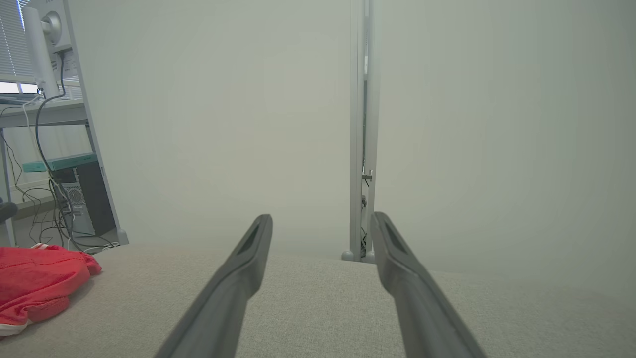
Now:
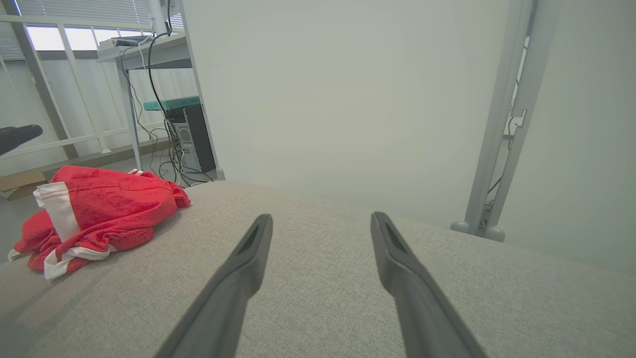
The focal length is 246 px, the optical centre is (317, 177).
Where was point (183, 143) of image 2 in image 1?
[72, 205]
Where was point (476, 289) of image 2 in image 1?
[333, 292]
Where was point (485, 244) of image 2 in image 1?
[346, 262]
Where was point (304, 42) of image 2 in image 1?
[209, 114]
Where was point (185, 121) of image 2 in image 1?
[75, 181]
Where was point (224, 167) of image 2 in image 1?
[126, 229]
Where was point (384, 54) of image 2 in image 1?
[275, 128]
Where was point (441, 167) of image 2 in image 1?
[326, 209]
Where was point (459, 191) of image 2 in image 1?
[342, 226]
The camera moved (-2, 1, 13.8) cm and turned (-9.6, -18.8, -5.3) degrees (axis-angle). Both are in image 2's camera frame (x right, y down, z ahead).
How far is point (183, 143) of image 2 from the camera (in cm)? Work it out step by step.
In image 1: (72, 205)
Lens distortion: too large to triangulate
Estimated depth ~ 141.5 cm
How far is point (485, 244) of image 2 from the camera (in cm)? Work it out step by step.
In image 1: (346, 262)
Lens distortion: small
With the camera's turn undone = (346, 262) rotated by (9.6, 18.8, 5.3) degrees = (424, 230)
Disparity in x = 424 - 485 = -61 px
Pixels from centre = 424 - 317 = 107 px
Depth = (focal length * move right - pixels from centre * move ahead) / disparity = (246 * (-2) - 107 * 13.8) / (-61) = (-492 - 1476.6) / (-61) = -1968.6 / (-61) = 32.3 cm
